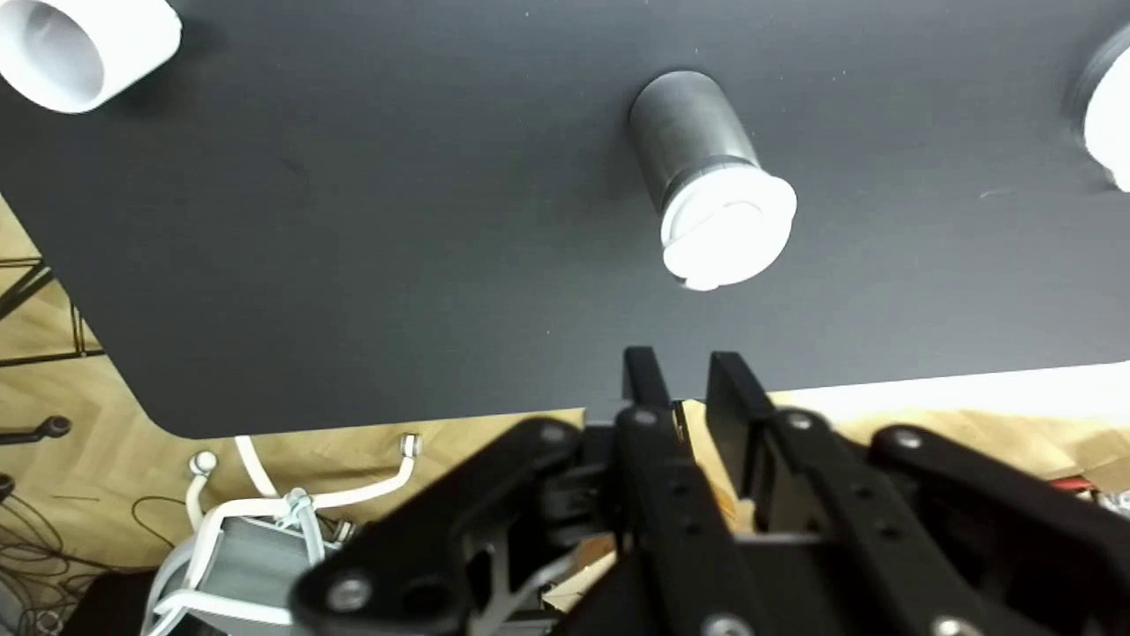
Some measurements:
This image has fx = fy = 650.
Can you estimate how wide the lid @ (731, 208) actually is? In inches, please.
Around 3.6 inches, I'd say.
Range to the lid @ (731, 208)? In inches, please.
Around 16.6 inches.
